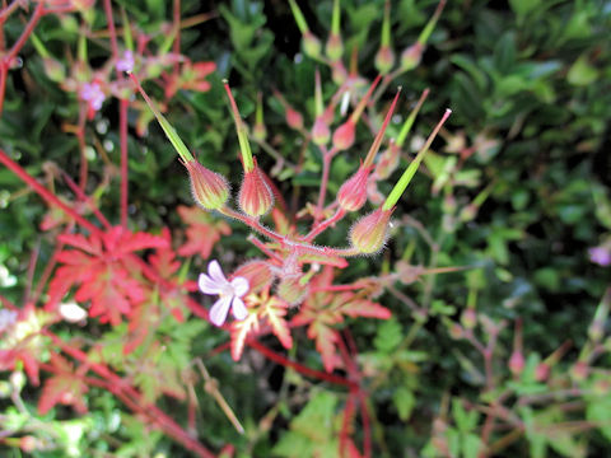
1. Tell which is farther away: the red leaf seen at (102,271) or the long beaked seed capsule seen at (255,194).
red leaf
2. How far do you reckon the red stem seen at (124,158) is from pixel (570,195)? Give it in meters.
0.117
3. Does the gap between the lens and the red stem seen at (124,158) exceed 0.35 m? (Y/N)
N.
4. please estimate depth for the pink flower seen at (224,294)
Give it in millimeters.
124
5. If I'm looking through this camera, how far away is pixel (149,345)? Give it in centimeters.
16.8
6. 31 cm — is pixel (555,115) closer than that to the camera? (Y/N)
Y.
